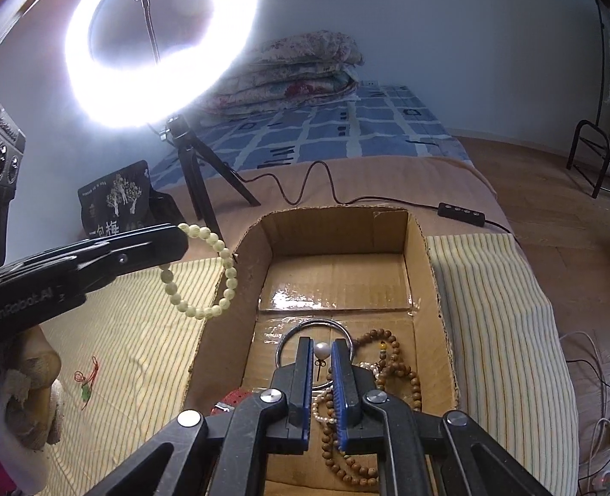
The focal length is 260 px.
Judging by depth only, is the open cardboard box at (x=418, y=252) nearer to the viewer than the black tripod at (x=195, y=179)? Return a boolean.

True

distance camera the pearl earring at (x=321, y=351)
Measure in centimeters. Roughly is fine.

It's about 22 centimeters away.

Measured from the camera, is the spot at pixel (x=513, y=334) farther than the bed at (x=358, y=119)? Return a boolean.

False

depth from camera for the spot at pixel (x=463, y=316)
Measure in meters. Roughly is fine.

Roughly 0.22 meters.

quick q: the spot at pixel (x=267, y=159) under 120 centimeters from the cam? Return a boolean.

True

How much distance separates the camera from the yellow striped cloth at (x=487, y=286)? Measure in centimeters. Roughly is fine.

Approximately 23 centimeters.

